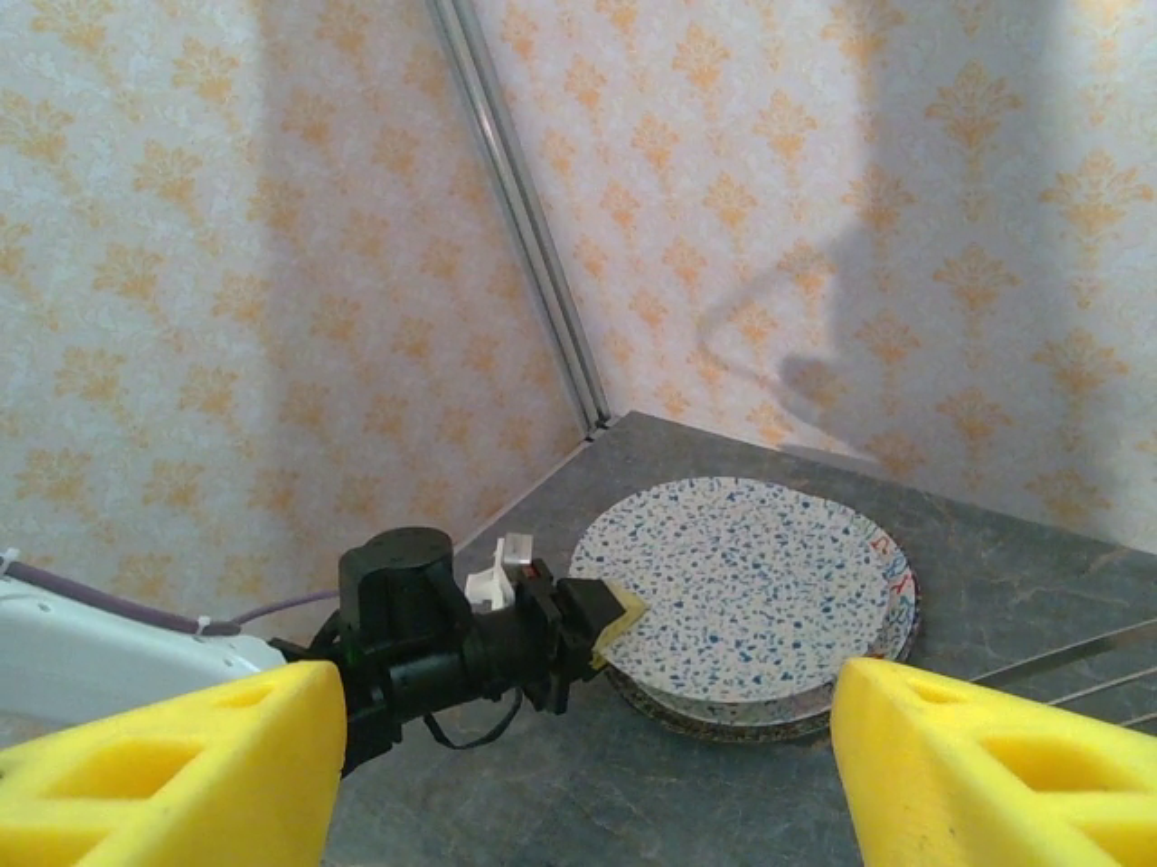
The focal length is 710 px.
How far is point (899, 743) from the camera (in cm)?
7.5
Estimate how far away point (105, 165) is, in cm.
58.1
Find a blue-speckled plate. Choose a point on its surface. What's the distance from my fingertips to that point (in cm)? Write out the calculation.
Where the fingertips would meet: pixel (588, 693), depth ≈ 9.3 cm
Blue-speckled plate: pixel (761, 582), depth ≈ 57.1 cm
Ahead = object depth − fingertip depth = 57.1 − 9.3 = 47.8 cm
Right of the fingertips ≈ 14.2 cm
Down from the fingertips ≈ 9.0 cm
Distance = √(ahead² + right² + down²) = √(47.8² + 14.2² + 9.0²) = 50.7 cm
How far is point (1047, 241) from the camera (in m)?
0.48
